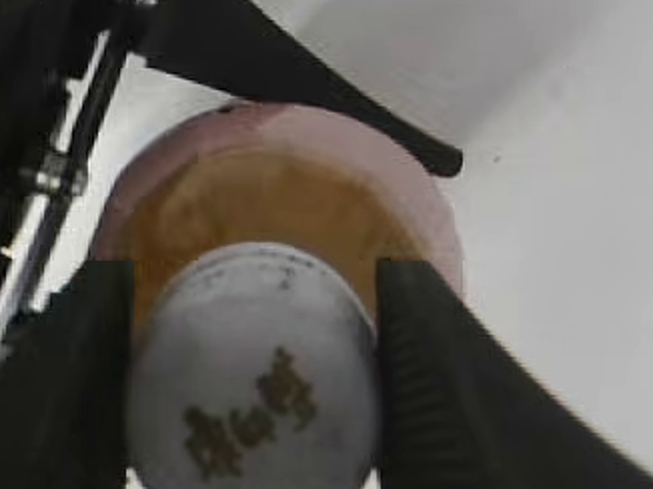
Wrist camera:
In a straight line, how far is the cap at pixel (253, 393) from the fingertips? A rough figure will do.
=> Close to 2 cm.
